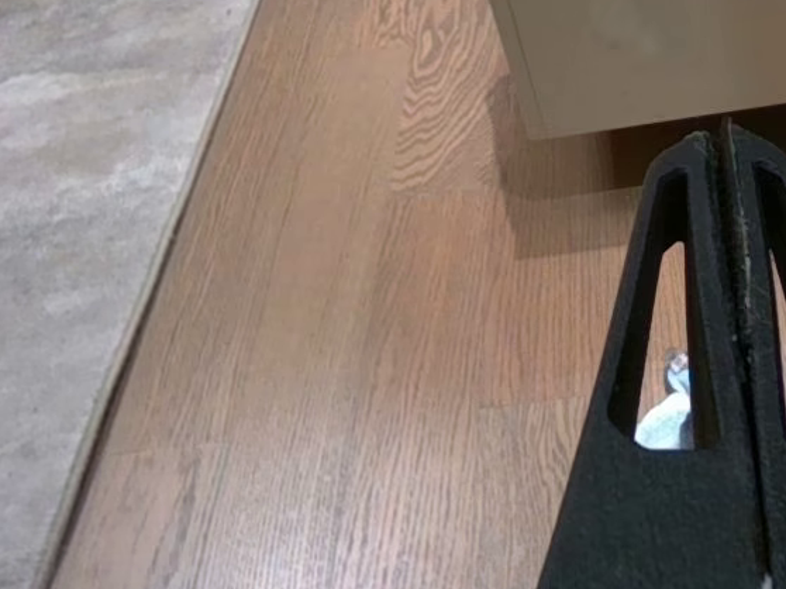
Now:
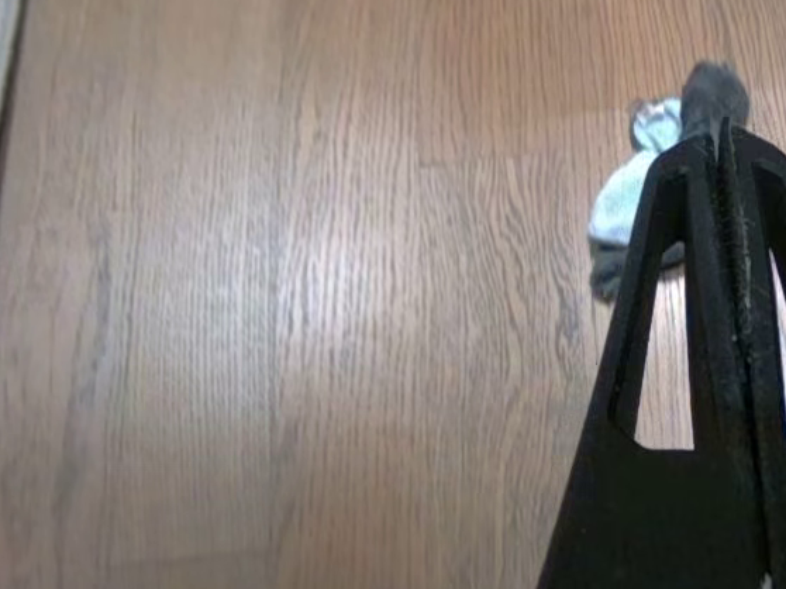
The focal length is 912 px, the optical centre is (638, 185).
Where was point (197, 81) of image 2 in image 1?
[296, 335]
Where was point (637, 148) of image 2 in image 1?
[670, 392]
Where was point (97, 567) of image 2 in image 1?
out of view
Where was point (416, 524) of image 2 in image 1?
out of view
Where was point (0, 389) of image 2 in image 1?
out of view
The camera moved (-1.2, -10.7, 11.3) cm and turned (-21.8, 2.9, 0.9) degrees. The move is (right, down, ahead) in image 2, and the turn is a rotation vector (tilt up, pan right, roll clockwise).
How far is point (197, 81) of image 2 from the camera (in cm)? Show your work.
In image 1: (296, 335)
Lens distortion: small
With the camera's turn undone = (296, 335) rotated by (21.8, -2.9, -0.9) degrees = (238, -11)
Disparity in y = -11 - 81 = -92 px
Pixels from centre = -11 - 185 = -196 px
Depth = (focal length * move down - pixels from centre * move ahead) / disparity = (912 * (-10.7) - (-196) * 11.3) / (-92) = (-9758.4 - (-2214.8)) / (-92) = -7543.6 / (-92) = 82.0 cm
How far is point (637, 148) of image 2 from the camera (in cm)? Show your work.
In image 1: (670, 392)
Lens distortion: small
With the camera's turn undone = (670, 392) rotated by (21.8, -2.9, -0.9) degrees = (624, 40)
Disparity in y = 40 - 148 = -108 px
Pixels from centre = 40 - 185 = -145 px
Depth = (focal length * move down - pixels from centre * move ahead) / disparity = (912 * (-10.7) - (-145) * 11.3) / (-108) = (-9758.4 - (-1638.5)) / (-108) = -8119.9 / (-108) = 75.2 cm
